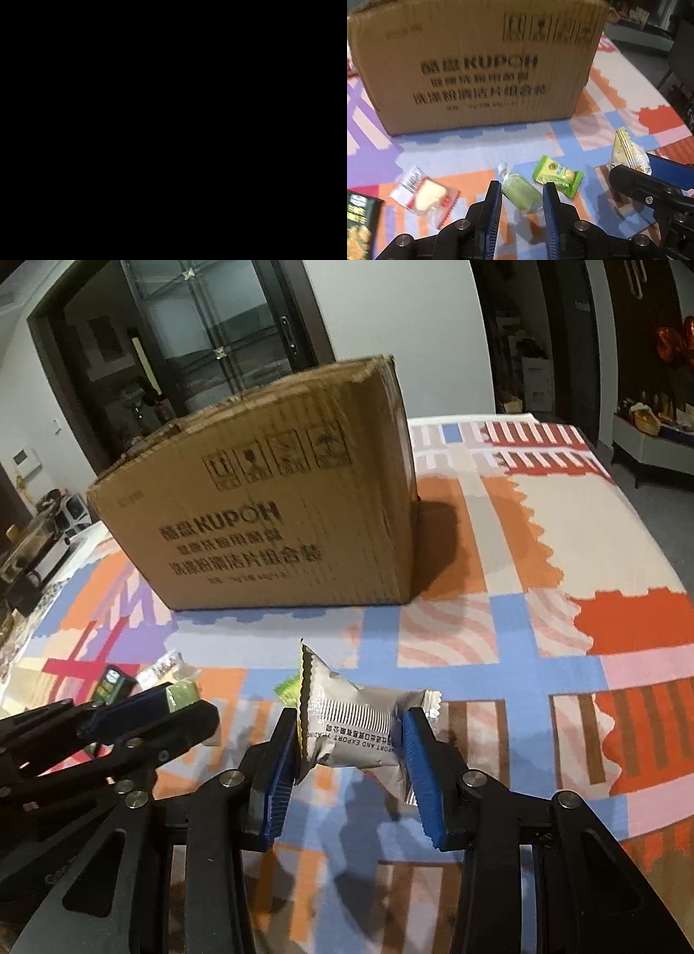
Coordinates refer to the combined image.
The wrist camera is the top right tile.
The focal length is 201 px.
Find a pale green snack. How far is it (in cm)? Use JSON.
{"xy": [520, 196], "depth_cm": 11.6}
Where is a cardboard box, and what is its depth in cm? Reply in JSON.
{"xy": [476, 56], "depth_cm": 15.4}
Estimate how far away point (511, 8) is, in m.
0.126
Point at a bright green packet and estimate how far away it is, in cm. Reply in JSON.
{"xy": [559, 176], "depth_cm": 18.3}
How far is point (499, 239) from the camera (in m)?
0.156
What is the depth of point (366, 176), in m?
0.171
